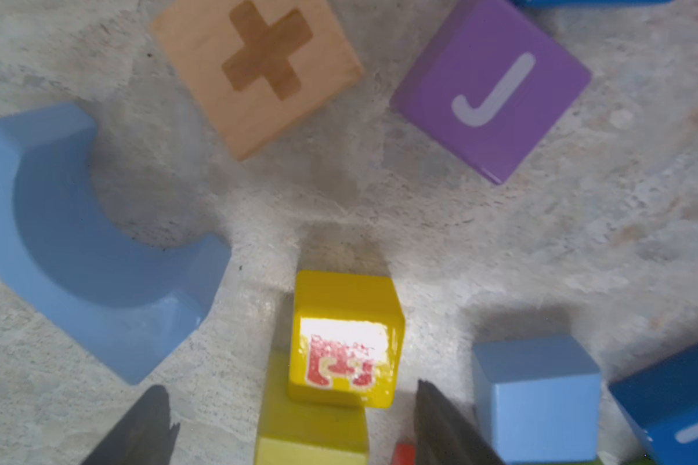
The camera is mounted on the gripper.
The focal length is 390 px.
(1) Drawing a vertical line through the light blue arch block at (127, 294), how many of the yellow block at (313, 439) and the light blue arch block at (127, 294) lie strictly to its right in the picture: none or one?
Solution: One
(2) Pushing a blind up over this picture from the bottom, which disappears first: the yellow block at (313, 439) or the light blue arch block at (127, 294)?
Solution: The yellow block
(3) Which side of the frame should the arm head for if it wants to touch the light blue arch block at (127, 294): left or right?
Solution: Left
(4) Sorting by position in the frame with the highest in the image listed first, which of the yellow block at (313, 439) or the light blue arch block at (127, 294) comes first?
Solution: The light blue arch block
